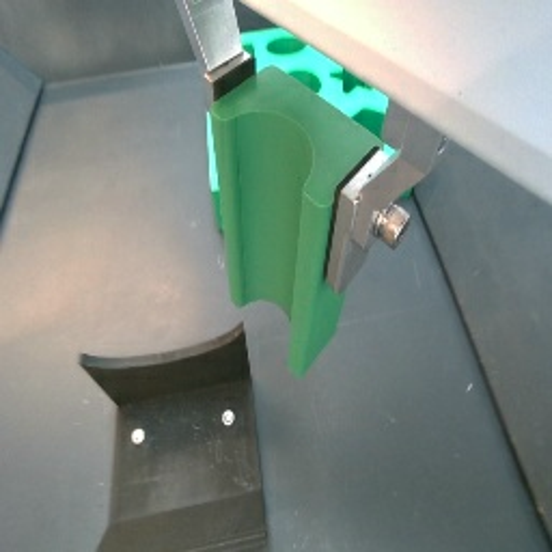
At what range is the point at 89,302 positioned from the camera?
1.146 ft

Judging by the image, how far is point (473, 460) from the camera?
273mm

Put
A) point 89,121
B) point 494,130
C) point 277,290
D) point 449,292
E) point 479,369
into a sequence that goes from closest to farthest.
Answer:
point 494,130 → point 277,290 → point 479,369 → point 449,292 → point 89,121

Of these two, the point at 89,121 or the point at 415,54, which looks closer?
the point at 415,54

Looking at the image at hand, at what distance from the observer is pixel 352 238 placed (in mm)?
114

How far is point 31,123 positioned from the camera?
485 mm

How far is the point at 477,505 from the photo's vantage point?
259 mm

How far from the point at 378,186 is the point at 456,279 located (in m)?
0.28

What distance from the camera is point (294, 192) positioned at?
146 mm

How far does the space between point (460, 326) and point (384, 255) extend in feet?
0.30

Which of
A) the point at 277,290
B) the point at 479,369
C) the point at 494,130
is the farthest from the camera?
the point at 479,369

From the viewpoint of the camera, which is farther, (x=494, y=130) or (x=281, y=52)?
(x=281, y=52)

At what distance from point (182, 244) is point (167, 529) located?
8.52 inches

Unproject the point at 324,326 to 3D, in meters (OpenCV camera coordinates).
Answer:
(0.028, 0.019, 0.171)

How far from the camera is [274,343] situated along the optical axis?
12.75 inches

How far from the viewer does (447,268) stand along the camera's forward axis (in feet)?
1.13

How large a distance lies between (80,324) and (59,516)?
13.2 cm

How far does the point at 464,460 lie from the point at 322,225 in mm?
249

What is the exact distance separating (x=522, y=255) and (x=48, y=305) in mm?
458

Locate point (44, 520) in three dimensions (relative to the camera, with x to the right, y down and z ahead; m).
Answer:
(-0.178, 0.145, 0.263)

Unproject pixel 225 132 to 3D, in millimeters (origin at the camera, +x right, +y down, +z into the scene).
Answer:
(-18, -43, 134)

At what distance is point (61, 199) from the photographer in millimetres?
417

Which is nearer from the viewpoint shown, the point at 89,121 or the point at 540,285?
the point at 540,285
